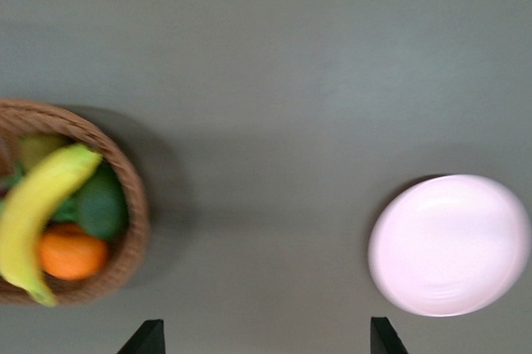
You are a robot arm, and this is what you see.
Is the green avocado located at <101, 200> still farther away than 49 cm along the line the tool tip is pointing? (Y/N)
N
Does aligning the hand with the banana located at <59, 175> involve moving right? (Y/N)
N
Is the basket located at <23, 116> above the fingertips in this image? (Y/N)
Y
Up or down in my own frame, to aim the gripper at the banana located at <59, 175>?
up
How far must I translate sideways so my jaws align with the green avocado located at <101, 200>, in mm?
left by 198 mm
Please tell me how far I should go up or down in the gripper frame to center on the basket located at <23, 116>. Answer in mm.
up by 122 mm
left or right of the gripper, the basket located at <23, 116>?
left
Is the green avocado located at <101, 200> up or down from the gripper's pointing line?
up
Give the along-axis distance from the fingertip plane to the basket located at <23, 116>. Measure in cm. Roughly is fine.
~23 cm
